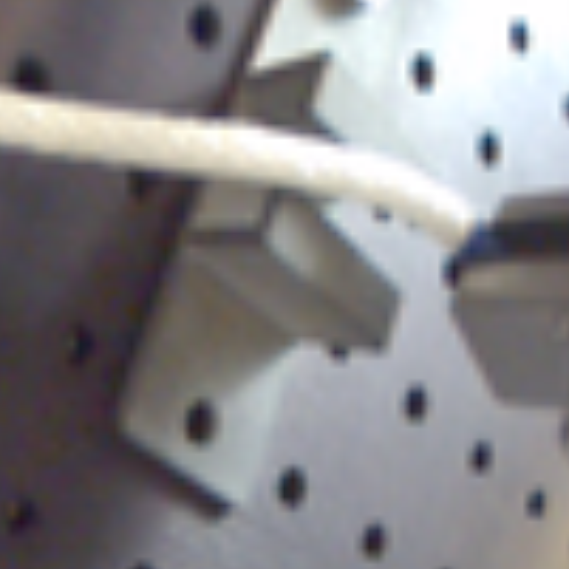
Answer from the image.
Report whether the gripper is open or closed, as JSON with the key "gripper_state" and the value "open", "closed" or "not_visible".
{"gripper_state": "not_visible"}
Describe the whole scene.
This is a blurry close-up of grey surfaces dotted with dark round holes, with angular grey pieces mounted on them. A thick cream-coloured cord crosses the upper part of the view from the left and reaches a dark slot in a grey piece at the right. The left side is in shadow, while the upper right is brightly lit.
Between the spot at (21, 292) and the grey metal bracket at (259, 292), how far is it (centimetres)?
4.1 cm.
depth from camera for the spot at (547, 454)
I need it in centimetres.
22.1 cm.
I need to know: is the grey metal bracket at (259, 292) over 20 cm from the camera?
No.
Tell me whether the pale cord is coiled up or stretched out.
It is stretched out, with a gentle downward curve towards its right end.
